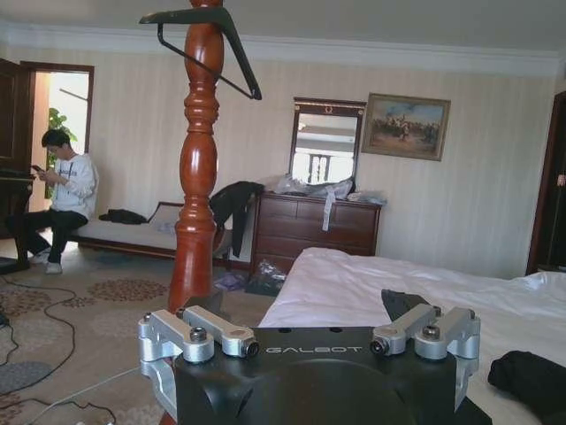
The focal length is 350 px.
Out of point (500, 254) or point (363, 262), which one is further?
point (500, 254)

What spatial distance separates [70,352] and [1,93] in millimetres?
3521

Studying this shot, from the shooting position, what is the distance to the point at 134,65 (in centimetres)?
387.3

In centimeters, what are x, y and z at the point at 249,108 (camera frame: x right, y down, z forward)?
(-38.0, -116.8, 374.0)

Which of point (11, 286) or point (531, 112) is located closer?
point (11, 286)

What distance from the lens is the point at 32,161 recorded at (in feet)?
13.78

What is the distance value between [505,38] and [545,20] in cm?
34.6

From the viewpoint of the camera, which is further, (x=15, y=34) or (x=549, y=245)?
(x=15, y=34)

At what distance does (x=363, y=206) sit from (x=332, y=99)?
1.23 m

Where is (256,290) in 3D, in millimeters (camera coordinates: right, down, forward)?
(-250, 649, 3087)

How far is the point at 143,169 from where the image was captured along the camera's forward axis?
392.7 centimetres

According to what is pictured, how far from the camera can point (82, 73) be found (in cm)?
395.4

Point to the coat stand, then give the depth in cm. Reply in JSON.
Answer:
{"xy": [199, 177], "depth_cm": 73.2}

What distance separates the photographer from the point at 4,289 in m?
2.42

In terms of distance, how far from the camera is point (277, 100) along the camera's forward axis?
369.6 cm

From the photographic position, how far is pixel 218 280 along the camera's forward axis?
307.8 cm

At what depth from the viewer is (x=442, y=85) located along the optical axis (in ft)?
11.38

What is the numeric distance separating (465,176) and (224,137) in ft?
8.33
